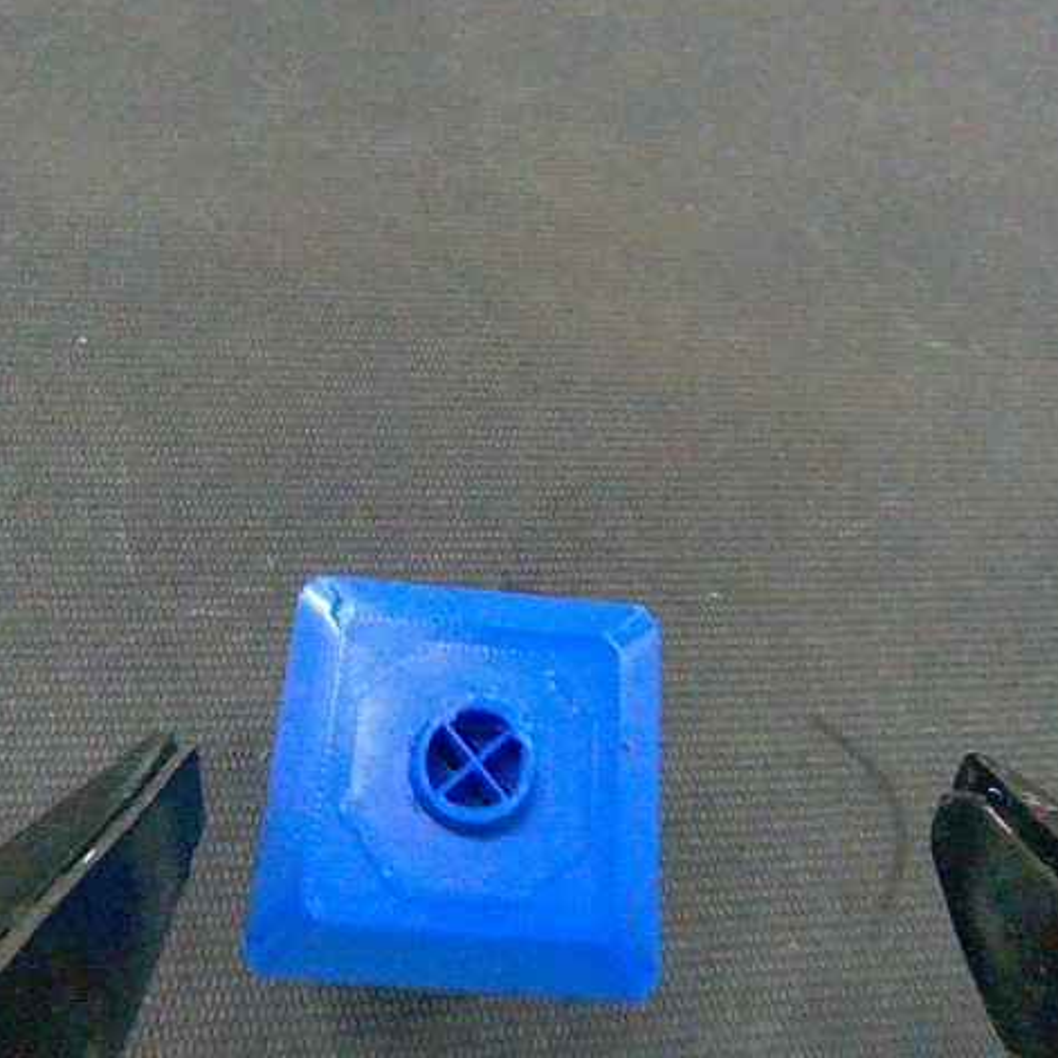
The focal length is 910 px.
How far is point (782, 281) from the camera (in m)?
0.229
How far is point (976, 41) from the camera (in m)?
0.284
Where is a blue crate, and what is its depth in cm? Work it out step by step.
Pixel: (461, 823)
Edges: (447, 988), (486, 590)
Span in pixels = sqrt((486 - 447)^2 + (988 - 590)^2) = 400 px
Actual span: about 4.5 cm
Depth = focal length * actual span / span in pixels = 910 * 4.5 / 400 = 10.2 cm
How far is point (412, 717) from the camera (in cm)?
10.2
